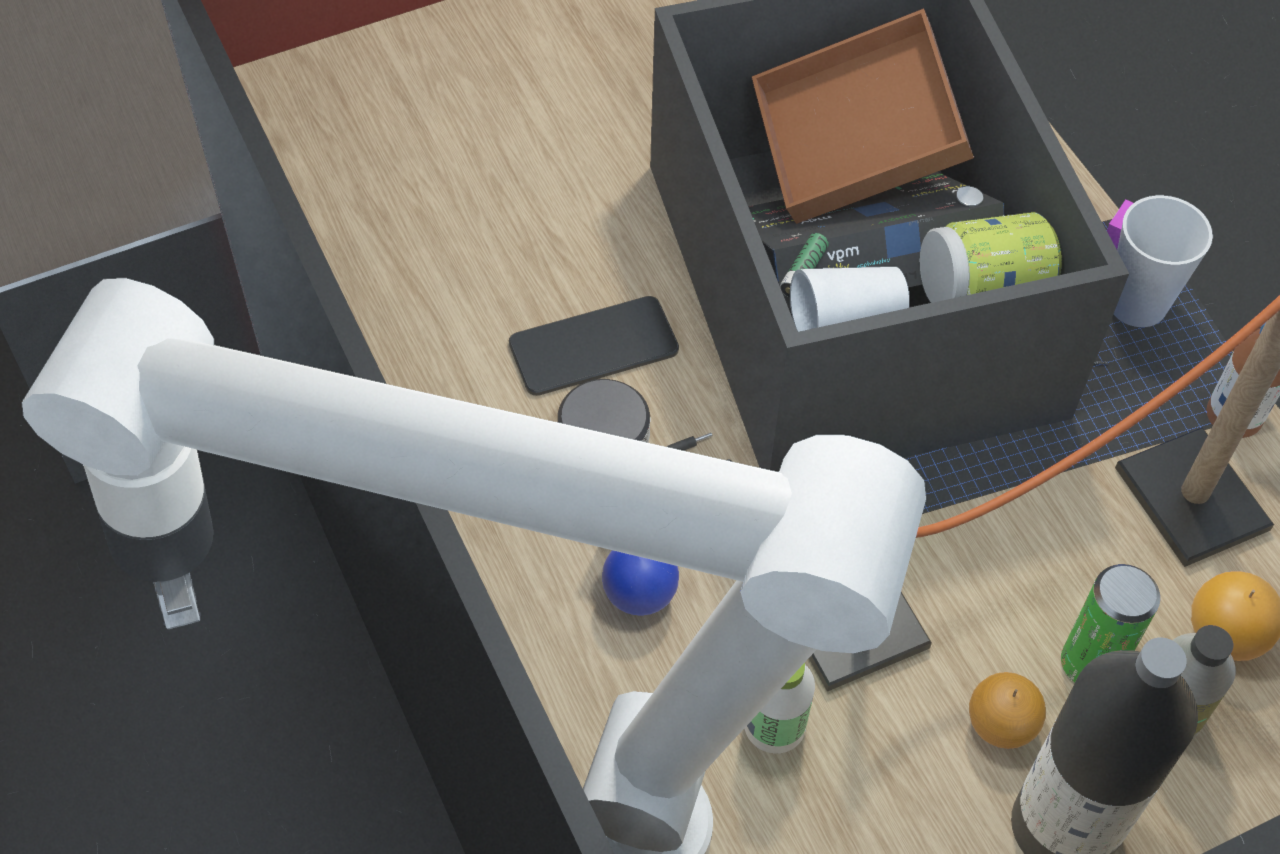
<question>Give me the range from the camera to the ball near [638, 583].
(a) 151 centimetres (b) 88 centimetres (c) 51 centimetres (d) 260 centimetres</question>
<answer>(a) 151 centimetres</answer>
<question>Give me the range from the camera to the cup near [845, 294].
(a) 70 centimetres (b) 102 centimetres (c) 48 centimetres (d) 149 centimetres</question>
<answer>(d) 149 centimetres</answer>
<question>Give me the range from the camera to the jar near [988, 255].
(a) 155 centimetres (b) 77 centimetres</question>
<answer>(a) 155 centimetres</answer>
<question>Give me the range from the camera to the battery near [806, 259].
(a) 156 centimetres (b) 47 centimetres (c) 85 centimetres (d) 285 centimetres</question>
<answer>(a) 156 centimetres</answer>
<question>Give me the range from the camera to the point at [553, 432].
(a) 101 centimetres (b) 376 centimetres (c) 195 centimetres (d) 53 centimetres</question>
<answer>(a) 101 centimetres</answer>
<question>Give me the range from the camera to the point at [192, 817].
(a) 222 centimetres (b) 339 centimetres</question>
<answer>(a) 222 centimetres</answer>
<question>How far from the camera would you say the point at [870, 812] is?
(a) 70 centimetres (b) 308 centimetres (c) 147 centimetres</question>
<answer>(c) 147 centimetres</answer>
